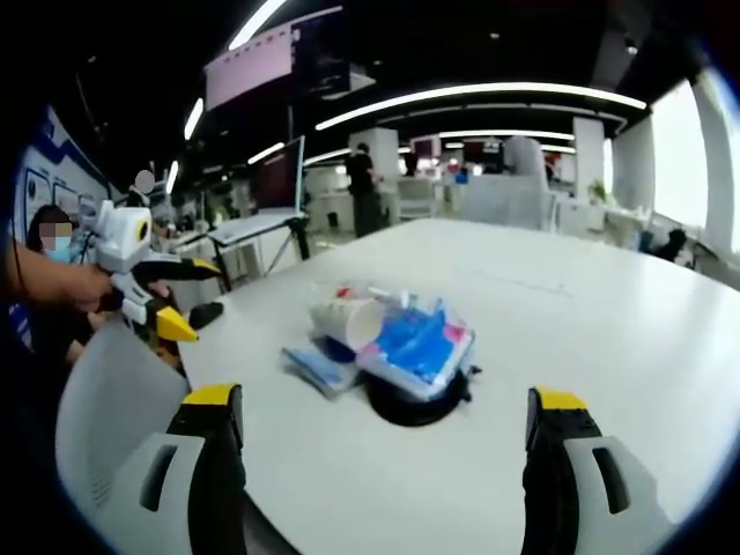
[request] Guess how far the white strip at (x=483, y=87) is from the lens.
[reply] 2.65 m.
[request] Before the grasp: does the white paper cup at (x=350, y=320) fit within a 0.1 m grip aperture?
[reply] Yep.
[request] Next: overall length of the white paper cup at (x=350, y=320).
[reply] 0.10 m.
